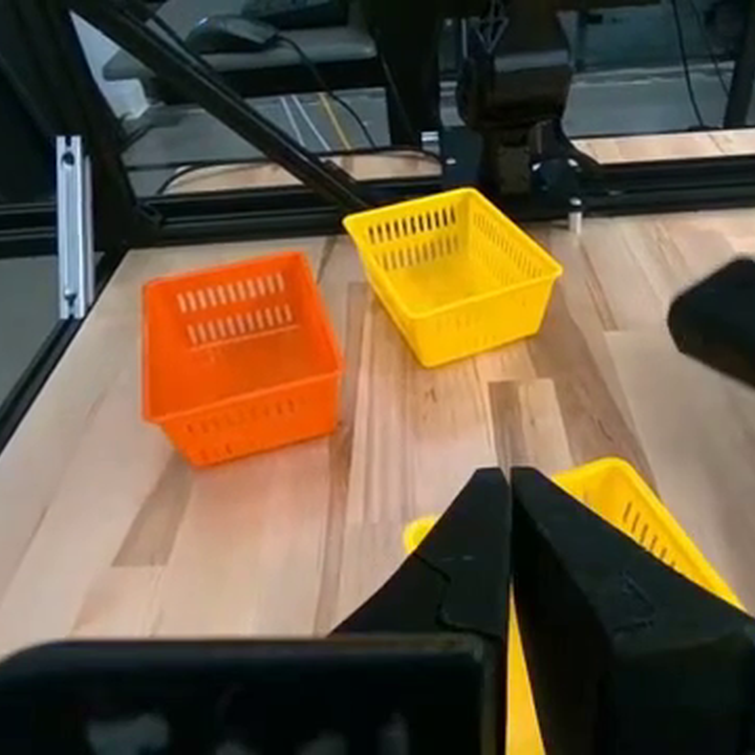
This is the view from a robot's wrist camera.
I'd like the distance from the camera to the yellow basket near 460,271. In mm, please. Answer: Its depth is about 561 mm.
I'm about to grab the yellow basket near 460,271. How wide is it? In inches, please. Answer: 4.6 in
